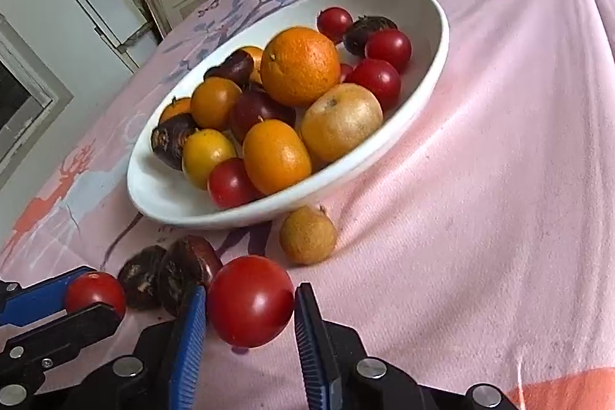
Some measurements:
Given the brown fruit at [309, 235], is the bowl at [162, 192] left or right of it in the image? left
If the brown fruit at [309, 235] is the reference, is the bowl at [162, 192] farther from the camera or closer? farther
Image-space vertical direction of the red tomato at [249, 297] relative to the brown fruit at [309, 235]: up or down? down
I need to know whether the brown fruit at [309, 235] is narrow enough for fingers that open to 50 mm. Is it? yes
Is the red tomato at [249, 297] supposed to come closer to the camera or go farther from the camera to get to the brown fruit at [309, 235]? farther
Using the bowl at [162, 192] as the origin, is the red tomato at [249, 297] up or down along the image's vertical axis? down
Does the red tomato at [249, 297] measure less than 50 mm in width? yes
